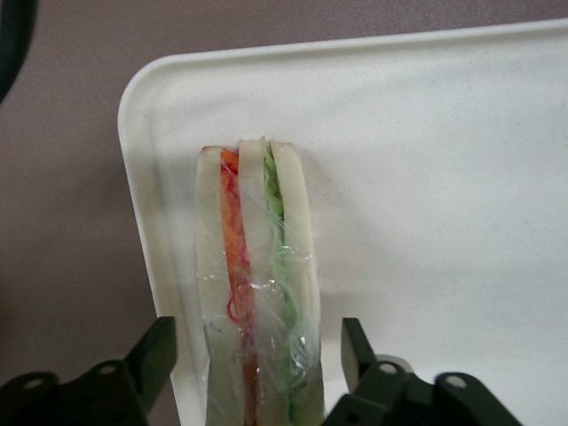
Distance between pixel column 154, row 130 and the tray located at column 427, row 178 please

That's roughly 14.0 cm.

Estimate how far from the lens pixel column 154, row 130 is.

17.6 cm.

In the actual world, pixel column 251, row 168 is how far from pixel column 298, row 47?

Estimated: 5.9 cm.

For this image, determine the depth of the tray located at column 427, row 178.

Around 17.1 cm.

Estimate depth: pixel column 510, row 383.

That's 20.2 cm.

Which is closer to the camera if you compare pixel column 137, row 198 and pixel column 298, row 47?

Pixel column 298, row 47 is nearer the lens.

